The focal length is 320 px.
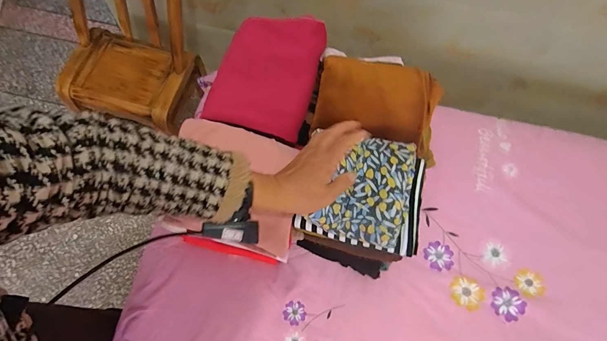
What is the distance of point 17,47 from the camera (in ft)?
4.440

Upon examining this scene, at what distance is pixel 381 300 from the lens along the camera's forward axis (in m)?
0.682

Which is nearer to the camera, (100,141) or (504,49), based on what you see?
(100,141)

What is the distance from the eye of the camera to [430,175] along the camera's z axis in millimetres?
758

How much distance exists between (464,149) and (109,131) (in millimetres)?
746

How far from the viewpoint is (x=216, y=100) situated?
0.578m

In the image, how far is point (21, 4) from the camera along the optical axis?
148.4 centimetres

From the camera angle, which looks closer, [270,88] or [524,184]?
[270,88]

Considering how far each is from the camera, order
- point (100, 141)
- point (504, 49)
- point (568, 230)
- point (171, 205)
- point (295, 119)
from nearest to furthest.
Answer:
point (100, 141) → point (171, 205) → point (295, 119) → point (568, 230) → point (504, 49)

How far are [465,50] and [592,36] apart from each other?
30.9 centimetres

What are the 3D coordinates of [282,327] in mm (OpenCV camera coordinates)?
(-43, 316, 642)

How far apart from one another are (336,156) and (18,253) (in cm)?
128.7

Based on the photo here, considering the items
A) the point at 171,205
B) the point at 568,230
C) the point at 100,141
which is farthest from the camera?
the point at 568,230

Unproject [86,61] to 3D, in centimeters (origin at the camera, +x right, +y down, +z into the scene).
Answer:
(-71.3, -35.7, 101.0)

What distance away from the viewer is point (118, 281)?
43.70 inches

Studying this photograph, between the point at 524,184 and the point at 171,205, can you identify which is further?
the point at 524,184

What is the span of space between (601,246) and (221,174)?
86.1 centimetres

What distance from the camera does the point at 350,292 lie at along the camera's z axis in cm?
68.5

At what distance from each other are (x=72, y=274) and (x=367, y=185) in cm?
114.9

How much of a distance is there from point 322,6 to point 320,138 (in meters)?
0.754

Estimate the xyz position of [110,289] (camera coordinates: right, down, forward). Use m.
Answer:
(-0.688, 0.423, 1.098)

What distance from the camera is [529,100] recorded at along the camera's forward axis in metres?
1.171

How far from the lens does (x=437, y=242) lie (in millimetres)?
724
